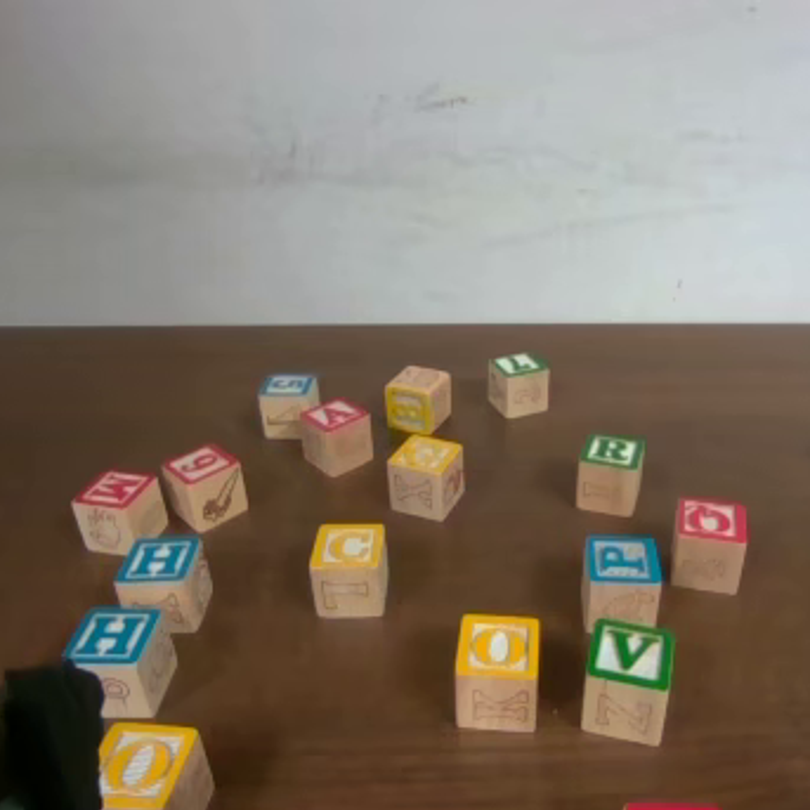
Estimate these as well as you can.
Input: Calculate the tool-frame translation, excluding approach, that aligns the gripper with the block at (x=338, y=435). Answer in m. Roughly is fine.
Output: 0.08 m left / 0.12 m down.
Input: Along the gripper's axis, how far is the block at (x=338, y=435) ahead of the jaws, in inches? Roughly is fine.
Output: 12 in.
